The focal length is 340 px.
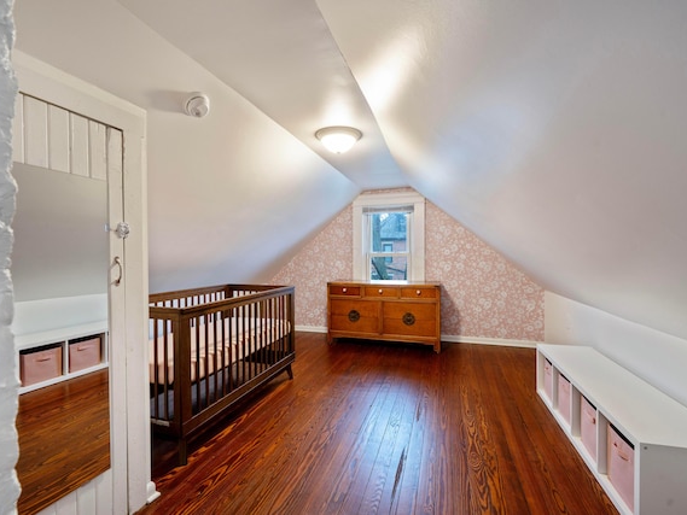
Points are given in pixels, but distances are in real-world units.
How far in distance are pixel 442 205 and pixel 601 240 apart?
8.00ft

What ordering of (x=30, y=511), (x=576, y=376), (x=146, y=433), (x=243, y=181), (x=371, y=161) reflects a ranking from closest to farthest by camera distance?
(x=30, y=511) → (x=146, y=433) → (x=576, y=376) → (x=243, y=181) → (x=371, y=161)

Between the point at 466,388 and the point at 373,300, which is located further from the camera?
the point at 373,300

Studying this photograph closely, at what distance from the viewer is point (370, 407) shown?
2.42 m

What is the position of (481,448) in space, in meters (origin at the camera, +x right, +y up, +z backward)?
(0.78, -1.07, -1.90)

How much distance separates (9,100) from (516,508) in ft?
6.55

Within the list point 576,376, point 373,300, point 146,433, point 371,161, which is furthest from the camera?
point 373,300

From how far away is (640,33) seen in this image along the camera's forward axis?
0.53 metres

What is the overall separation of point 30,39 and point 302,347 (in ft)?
11.1

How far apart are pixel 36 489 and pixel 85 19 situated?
64.6 inches

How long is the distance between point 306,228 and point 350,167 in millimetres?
1118

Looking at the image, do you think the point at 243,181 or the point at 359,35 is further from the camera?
the point at 243,181

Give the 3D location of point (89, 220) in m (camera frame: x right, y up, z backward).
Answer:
(-1.01, 0.15, -1.39)

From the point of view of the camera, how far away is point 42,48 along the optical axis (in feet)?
4.03

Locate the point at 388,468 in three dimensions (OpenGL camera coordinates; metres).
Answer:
(0.23, -1.09, -1.75)

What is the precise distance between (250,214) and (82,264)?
5.44 feet

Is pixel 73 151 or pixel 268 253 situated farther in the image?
pixel 268 253

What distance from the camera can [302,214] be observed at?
3.72 metres

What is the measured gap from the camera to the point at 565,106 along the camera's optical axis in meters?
0.79

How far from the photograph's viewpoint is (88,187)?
1377 millimetres

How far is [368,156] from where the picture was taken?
9.76 ft

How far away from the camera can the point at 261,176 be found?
2.60m

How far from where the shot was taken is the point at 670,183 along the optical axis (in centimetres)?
73
